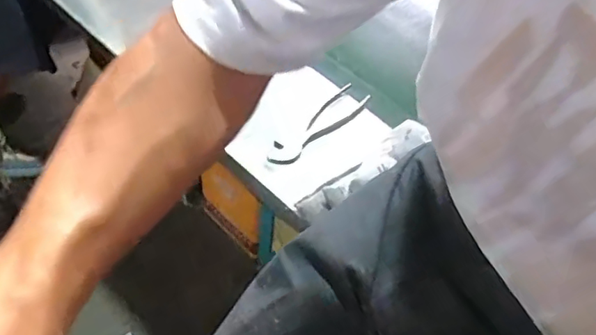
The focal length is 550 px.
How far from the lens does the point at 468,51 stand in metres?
0.330

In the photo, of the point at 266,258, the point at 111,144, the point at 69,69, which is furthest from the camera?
the point at 69,69

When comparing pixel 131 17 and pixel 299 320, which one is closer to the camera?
pixel 299 320

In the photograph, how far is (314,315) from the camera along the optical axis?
535mm

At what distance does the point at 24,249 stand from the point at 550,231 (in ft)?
1.009

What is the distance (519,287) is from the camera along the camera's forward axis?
1.293 feet

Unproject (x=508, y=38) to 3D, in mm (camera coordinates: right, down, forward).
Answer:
(120, -73, 313)

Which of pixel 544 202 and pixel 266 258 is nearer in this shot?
pixel 544 202

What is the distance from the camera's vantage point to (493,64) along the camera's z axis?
0.327 meters

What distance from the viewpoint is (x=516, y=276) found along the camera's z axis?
0.395 m

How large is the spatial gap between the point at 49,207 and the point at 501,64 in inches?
10.34

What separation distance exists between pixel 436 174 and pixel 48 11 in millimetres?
920

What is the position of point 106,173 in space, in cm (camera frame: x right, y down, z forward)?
(-10.3, 0.3, 29.8)

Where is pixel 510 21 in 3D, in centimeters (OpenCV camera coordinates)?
(11.7, -8.0, 30.2)

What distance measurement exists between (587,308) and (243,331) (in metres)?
0.313

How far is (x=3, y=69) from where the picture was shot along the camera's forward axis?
1.136 meters

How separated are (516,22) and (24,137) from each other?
4.668ft

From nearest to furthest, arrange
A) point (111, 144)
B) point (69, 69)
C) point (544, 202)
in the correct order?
point (111, 144) < point (544, 202) < point (69, 69)

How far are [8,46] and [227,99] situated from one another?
0.961m

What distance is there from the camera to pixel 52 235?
0.880 feet

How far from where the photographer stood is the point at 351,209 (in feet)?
1.973

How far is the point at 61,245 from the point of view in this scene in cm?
26.6

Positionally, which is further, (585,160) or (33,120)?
(33,120)
